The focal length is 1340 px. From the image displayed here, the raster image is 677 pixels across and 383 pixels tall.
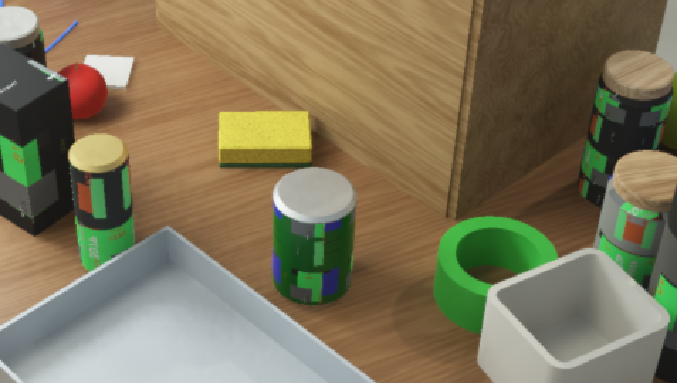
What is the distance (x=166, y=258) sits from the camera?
1259 mm

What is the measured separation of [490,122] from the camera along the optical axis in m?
1.27

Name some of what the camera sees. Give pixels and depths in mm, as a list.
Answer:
- jar (625,117): 1266 mm
- bin (571,326): 1219 mm

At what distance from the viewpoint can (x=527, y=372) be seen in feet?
3.65

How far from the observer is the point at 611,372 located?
1114mm

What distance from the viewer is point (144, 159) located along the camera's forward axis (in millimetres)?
1377

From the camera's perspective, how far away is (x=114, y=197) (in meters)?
1.18

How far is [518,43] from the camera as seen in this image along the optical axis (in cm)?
123.8

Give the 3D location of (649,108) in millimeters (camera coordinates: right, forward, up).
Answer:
(285, 1258, 76)

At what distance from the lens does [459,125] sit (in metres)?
1.25

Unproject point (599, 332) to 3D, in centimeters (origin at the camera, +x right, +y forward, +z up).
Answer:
(23.1, 121.4, -12.6)
